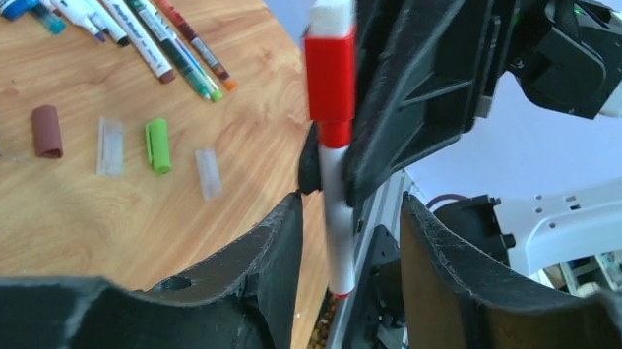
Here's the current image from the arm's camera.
Find: distance between gripper tips and the green cap seen at (156, 127).
0.217 m
Tell me which way, left or right, the TCP should go for the slightly shiny blue plastic cap seen at (17, 7).
left
What distance along the pointing axis separates the jaws from the slightly shiny blue plastic cap seen at (17, 7)?
0.152 m
